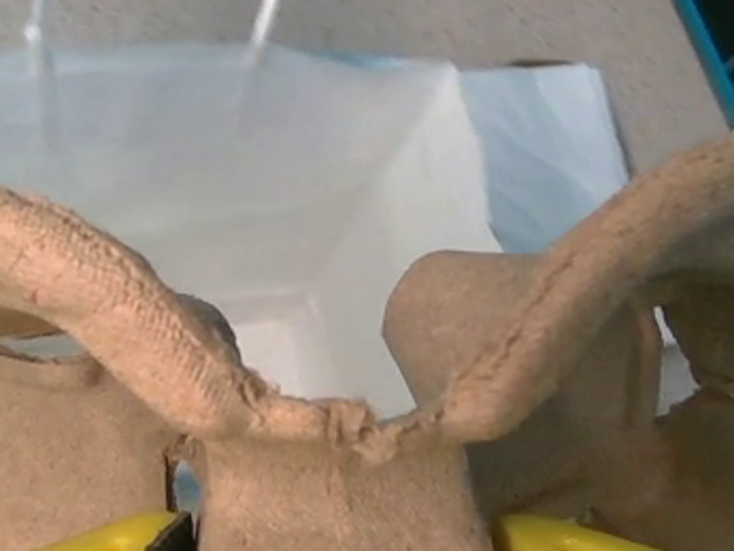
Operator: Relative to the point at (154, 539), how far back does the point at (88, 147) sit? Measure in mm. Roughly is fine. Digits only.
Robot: 197
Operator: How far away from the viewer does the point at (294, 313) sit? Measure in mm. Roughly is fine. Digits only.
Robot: 480
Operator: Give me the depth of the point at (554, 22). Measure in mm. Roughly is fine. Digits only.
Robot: 676
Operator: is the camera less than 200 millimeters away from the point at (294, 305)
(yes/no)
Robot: no
